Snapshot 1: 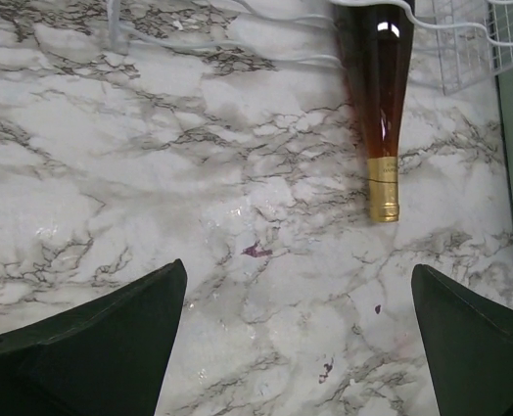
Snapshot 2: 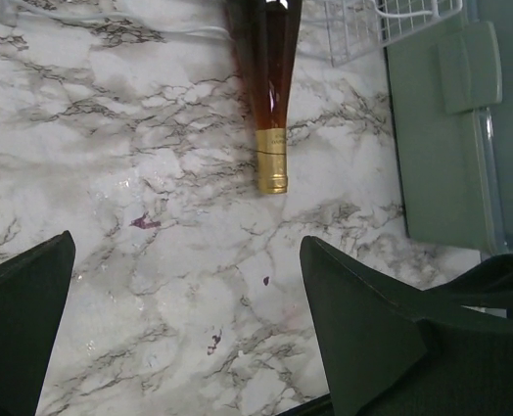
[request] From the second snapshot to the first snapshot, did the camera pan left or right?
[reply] Left
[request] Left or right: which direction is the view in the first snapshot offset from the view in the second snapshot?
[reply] Left
